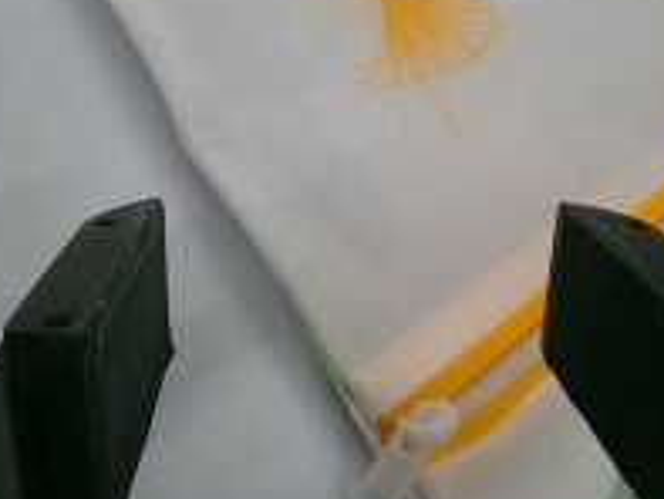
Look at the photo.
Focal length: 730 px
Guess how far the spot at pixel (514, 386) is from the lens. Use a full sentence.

The spot at pixel (514, 386) sits 16.1 cm from the camera.

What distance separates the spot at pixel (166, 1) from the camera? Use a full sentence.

The z-distance from the camera to the spot at pixel (166, 1) is 16.3 cm.

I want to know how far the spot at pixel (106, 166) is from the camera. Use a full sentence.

In camera coordinates, the spot at pixel (106, 166) has a depth of 14.7 cm.

